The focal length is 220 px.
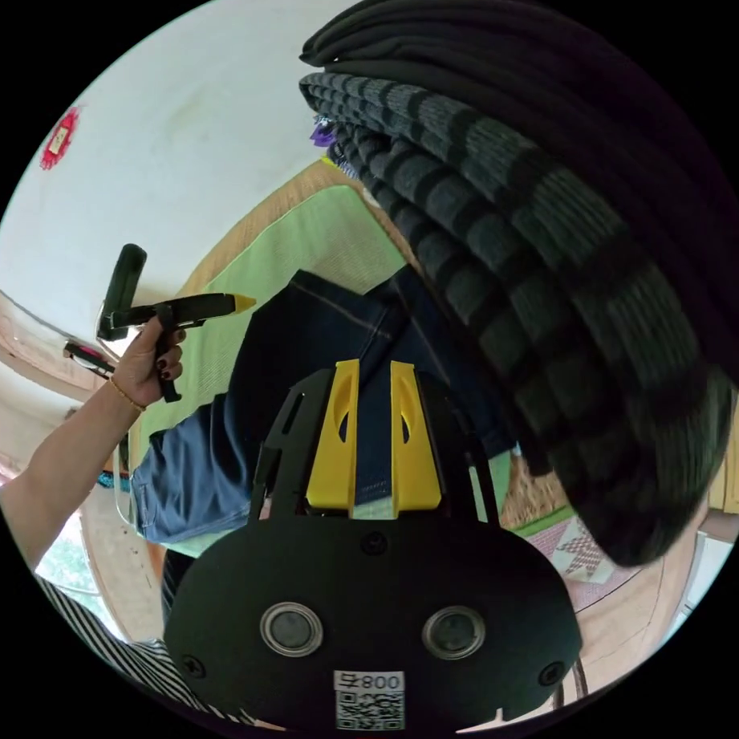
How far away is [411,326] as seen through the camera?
28.2 cm

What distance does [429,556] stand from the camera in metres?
0.041

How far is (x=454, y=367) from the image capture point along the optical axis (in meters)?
0.238

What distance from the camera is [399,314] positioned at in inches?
11.42

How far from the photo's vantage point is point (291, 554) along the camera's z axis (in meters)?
0.041

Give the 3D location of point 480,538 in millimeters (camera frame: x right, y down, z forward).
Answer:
(28, 42, 43)

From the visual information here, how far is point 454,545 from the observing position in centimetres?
4.2

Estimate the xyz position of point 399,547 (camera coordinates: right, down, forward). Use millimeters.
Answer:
(7, 42, 43)

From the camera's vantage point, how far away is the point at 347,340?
308 millimetres

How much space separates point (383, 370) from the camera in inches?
11.17

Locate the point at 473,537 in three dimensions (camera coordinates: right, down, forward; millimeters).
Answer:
(26, 42, 44)

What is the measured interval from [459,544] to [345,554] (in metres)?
0.028

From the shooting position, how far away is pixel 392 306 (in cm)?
29.3
